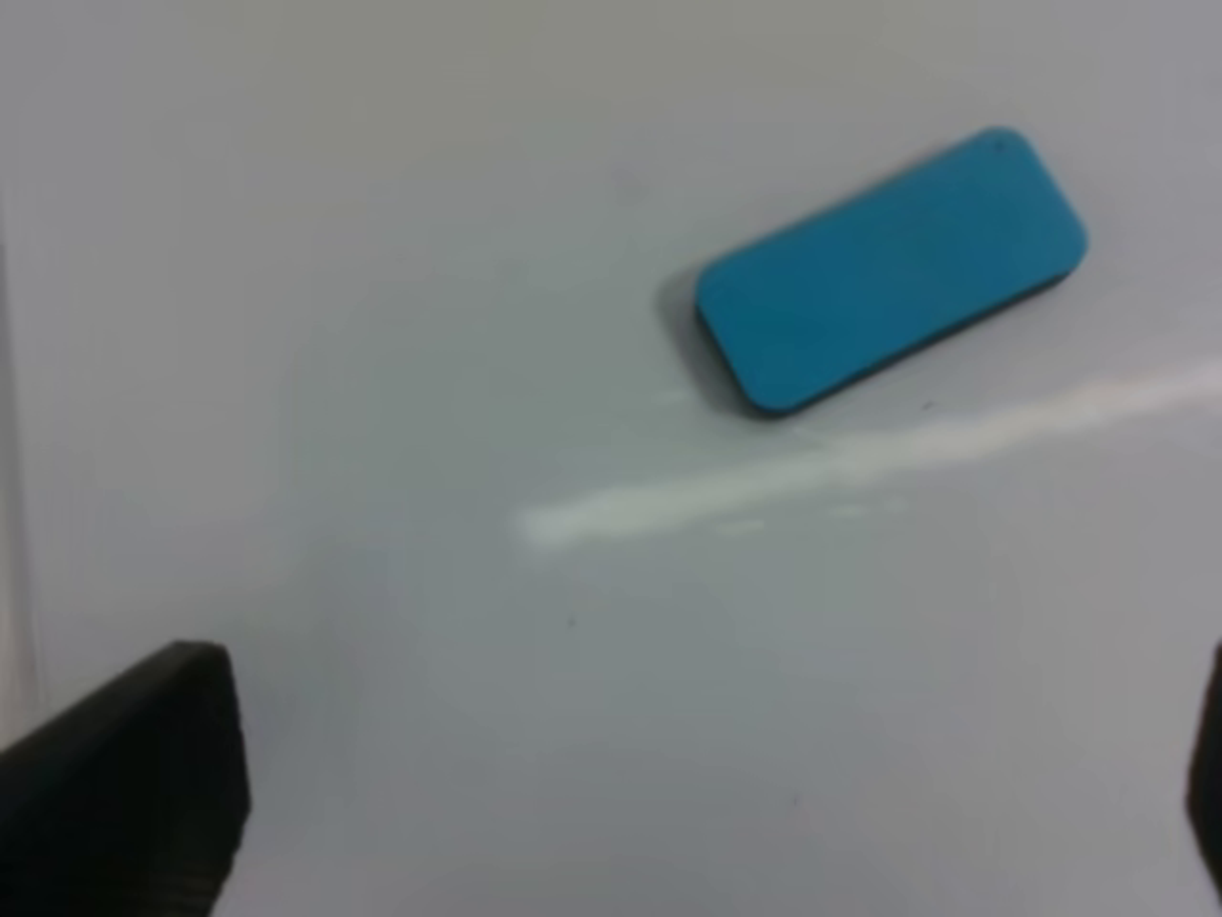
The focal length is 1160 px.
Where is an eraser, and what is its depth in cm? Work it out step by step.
Pixel: (890, 268)
Endpoints: (719, 354), (1056, 187)
Size in the image = sqrt((1056 - 719)^2 + (354 - 187)^2) = 376 px
Real size: about 11.3 cm
Distance = focal length * real size / size in the image = 1160 * 11.3 / 376 = 34.9 cm
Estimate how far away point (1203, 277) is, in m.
0.356
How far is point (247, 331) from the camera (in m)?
0.360
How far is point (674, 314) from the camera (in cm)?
35.4
